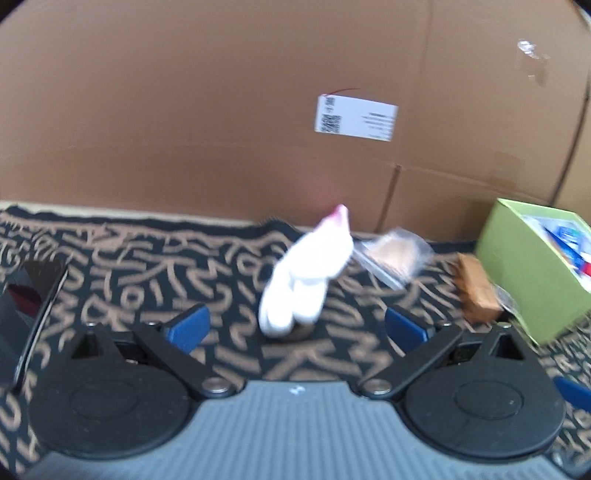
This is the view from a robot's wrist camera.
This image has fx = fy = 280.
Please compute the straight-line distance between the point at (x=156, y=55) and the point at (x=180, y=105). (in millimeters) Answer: 63 mm
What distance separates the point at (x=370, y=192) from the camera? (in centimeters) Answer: The camera is 31.0 cm from the point at (x=370, y=192).
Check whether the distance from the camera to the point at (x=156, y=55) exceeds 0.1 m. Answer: yes
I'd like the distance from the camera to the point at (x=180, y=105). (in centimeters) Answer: I'd say 23.9 cm.
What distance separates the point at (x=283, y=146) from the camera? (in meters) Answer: The camera is 0.274 m from the point at (x=283, y=146).
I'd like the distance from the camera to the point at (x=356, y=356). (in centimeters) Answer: 18.9 cm or so.
